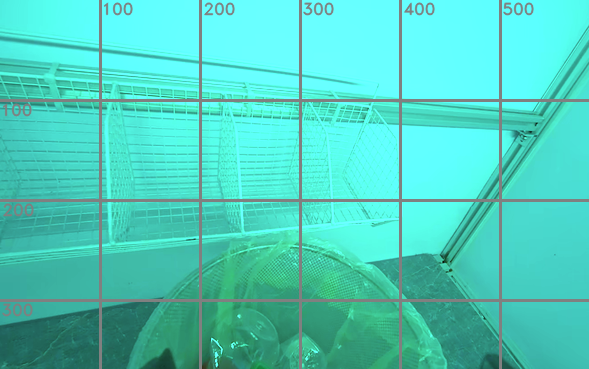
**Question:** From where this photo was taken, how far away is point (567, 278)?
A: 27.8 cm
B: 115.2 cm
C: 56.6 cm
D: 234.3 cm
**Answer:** C

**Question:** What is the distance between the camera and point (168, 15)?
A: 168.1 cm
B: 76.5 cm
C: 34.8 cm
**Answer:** C

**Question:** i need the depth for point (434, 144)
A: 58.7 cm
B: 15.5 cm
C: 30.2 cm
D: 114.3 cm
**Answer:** A

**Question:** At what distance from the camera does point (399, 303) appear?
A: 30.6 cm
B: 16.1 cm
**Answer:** A

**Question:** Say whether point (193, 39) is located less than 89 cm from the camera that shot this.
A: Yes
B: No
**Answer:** A

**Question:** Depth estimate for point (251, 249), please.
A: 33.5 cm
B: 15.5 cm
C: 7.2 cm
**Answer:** A

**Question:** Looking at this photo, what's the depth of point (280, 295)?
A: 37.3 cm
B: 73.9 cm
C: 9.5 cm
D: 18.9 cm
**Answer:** A

